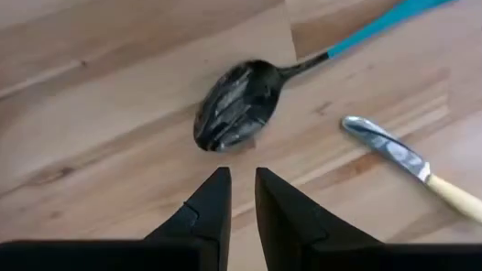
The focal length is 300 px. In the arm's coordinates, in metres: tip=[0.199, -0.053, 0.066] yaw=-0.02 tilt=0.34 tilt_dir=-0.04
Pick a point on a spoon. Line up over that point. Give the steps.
Spoon: at (238, 105)
Going straight down, the gripper lands at: (211, 142)
Gap right in the image ≈ 0.015 m
Gap up in the image ≈ 0.016 m
Image right, in the arm's axes = (cos(yaw), sin(yaw)) = (cos(-0.02), sin(-0.02)) = (1.000, -0.020)
Image up, in the arm's axes = (-sin(yaw), cos(yaw)) = (0.020, 1.000)
Move = gap right * image right + gap up * image up = 0.015 * (1.000, -0.020) + 0.016 * (0.020, 1.000) = (0.015, 0.016) m
Target = tip + move = (0.199, -0.053) + (0.015, 0.016) = (0.214, -0.037) m
Length of the move = sqrt(0.015^2 + 0.016^2) = 0.022 m
Lined up to begin with (within 0.02 m)? 0.022 >= 0.02, so no
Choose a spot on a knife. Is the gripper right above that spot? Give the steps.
Knife: at (358, 125)
Going straight down, the gripper lands at: (211, 142)
Gap right in the image ≈ 0.113 m
Gap up in the image ≈ -0.012 m (as if seen from straight overhead; perspective puts the point's pixel above the landing spot)
Image right, in the arm's axes = (cos(yaw), sin(yaw)) = (cos(-0.02), sin(-0.02)) = (1.000, -0.020)
Image up, in the arm's axes = (-sin(yaw), cos(yaw)) = (0.020, 1.000)
Move = gap right * image right + gap up * image up = 0.113 * (1.000, -0.020) + (-0.012) * (0.020, 1.000) = (0.113, -0.014) m
Target = tip + move = (0.199, -0.053) + (0.113, -0.014) = (0.312, -0.067) m
Length of the move = sqrt(0.113^2 + (-0.014)^2) = 0.114 m
Lined up (within 0.02 m)? 0.114 >= 0.02, so no
